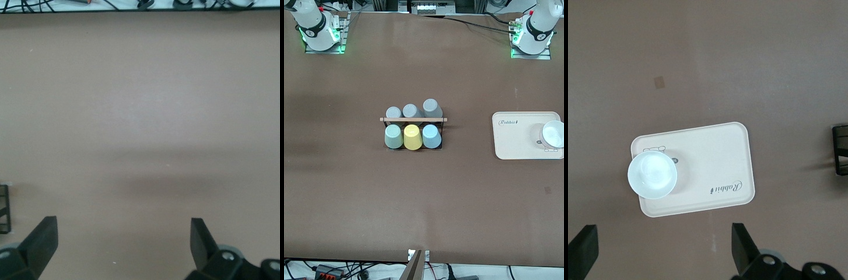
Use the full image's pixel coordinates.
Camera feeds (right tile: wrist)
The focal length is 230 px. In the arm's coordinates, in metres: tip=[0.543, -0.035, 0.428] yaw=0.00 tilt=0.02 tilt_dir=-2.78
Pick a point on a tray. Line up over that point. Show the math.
Tray: at (713, 164)
Spot straight below the gripper: (680, 150)
Offset right in the picture ≈ 0.087 m
Offset up in the picture ≈ -0.038 m
Picture right, in the arm's axes = (cos(yaw), sin(yaw)) = (cos(0.00), sin(0.00)) = (1.000, 0.000)
Picture up, in the arm's axes = (-sin(yaw), cos(yaw)) = (0.000, 1.000)
Move = offset right * picture right + offset up * picture up = 0.087 * (1.000, 0.000) + (-0.038) * (0.000, 1.000) = (0.087, -0.038) m
New position = tip + move = (0.543, -0.035) + (0.087, -0.038) = (0.630, -0.073) m
Distance to move = sqrt(0.087^2 + (-0.038)^2) = 0.095 m
Lined up to begin with (within 0.02 m)? 0.095 >= 0.02, so no
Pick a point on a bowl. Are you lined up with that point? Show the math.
Bowl: at (652, 175)
Spot straight below the gripper: (680, 150)
Offset right in the picture ≈ -0.073 m
Offset up in the picture ≈ -0.063 m
Picture right, in the arm's axes = (cos(yaw), sin(yaw)) = (cos(0.00), sin(0.00)) = (1.000, 0.000)
Picture up, in the arm's axes = (-sin(yaw), cos(yaw)) = (0.000, 1.000)
Move = offset right * picture right + offset up * picture up = -0.073 * (1.000, 0.000) + (-0.063) * (0.000, 1.000) = (-0.073, -0.063) m
New position = tip + move = (0.543, -0.035) + (-0.073, -0.063) = (0.470, -0.098) m
Distance to move = sqrt((-0.073)^2 + (-0.063)^2) = 0.096 m
Lined up (within 0.02 m)? 0.096 >= 0.02, so no
